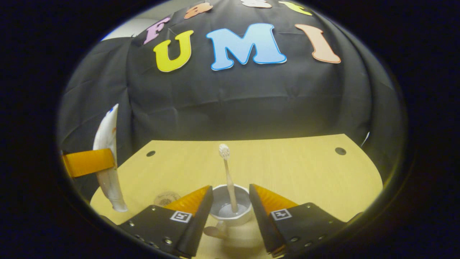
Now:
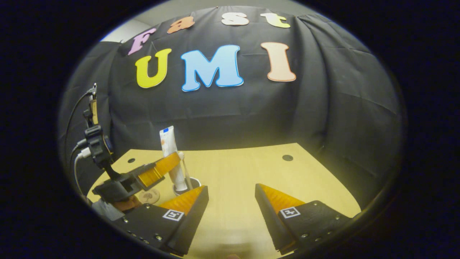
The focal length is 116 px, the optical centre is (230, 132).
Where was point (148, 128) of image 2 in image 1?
[173, 116]
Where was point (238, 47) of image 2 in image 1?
[271, 25]
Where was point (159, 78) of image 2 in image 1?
[182, 59]
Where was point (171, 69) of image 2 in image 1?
[196, 49]
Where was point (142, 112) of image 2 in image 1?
[165, 98]
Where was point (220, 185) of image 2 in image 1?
[269, 189]
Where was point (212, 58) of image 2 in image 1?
[244, 35]
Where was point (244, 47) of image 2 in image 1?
[278, 26]
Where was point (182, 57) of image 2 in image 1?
[207, 35]
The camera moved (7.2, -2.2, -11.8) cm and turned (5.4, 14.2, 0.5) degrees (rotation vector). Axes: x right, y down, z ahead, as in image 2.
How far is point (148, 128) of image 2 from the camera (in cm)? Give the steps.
Same point in image 1: (173, 116)
Lens distortion: too large to triangulate
Depth: about 67.0 cm
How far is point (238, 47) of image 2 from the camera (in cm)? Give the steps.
Same point in image 1: (271, 25)
Lens distortion: too large to triangulate
Depth: about 50.3 cm
